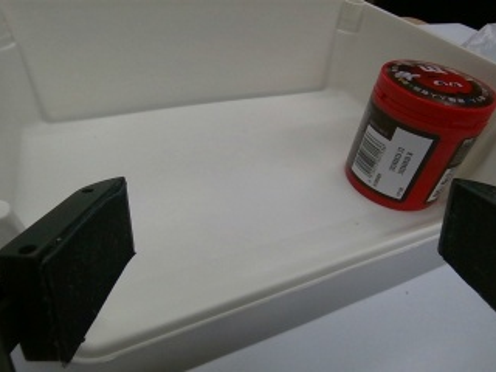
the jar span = 91 millimeters
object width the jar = 60 millimeters
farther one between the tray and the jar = the tray
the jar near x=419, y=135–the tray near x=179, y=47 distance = 182 millimeters
